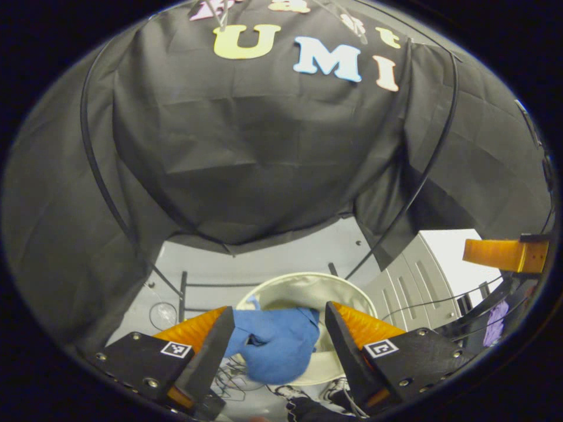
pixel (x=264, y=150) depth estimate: 0.839 meters
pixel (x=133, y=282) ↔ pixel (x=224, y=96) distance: 1.229 meters
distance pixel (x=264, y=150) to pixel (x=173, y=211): 0.698 meters
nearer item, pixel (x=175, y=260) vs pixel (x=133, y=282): Pixel (x=133, y=282)
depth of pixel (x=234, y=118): 0.715 meters
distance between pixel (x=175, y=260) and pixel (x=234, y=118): 1.012 meters
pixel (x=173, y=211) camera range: 1.022 meters
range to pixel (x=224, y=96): 0.635 meters
